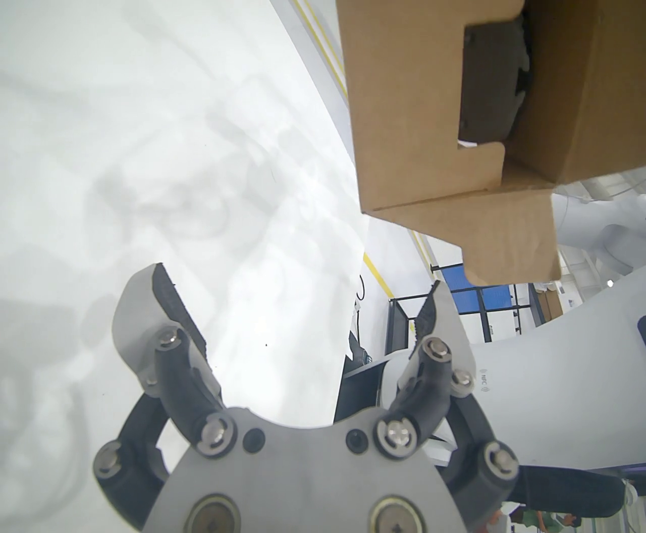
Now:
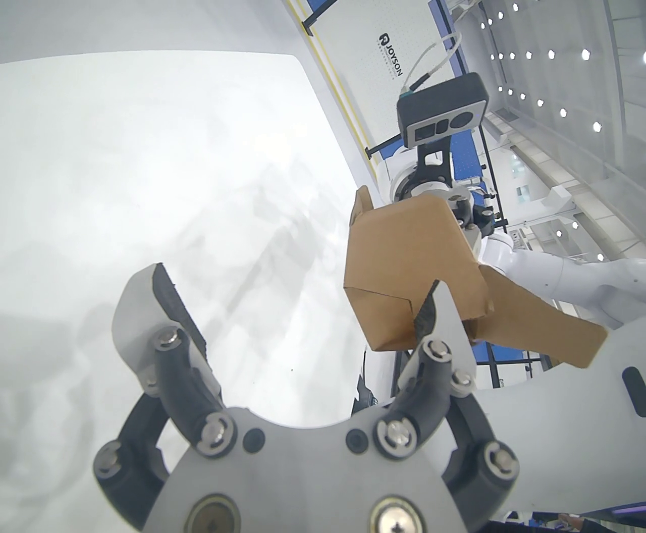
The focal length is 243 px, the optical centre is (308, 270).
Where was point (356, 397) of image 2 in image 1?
[348, 355]
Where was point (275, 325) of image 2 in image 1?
[243, 295]
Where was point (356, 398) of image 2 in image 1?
[348, 357]
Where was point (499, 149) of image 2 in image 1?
hidden
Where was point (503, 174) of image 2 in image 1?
hidden
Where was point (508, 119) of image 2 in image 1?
hidden
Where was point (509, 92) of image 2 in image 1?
hidden
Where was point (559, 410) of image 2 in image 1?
[561, 363]
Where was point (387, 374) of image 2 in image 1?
[381, 330]
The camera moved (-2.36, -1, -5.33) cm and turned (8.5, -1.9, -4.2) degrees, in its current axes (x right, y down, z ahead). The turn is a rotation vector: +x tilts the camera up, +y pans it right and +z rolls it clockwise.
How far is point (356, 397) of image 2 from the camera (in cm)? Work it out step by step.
In image 1: (348, 355)
Lens distortion: small
Corrected for the turn = (348, 355) rotated by (-8.5, 1.9, 4.2) degrees = (351, 402)
Disparity in x = 351 − 356 = -5 px, too small to triangulate
Depth ≈ 89.4 cm
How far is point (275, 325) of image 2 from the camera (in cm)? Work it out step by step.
In image 1: (243, 295)
Lens distortion: small
Corrected for the turn = (243, 295) rotated by (-8.5, 1.9, 4.2) degrees = (247, 327)
Disparity in x = 247 − 275 = -28 px
Pixels from centre = 247 − 308 = -61 px
Depth = (focal length × move right − pixels from centre × move ahead) ÷ disparity = (243 × (-2.36) − (-61) × (-5.33)) ÷ (-28) = (-573.48 − 325.13) ÷ (-28) = -898.61 ÷ (-28) = 32.1 cm
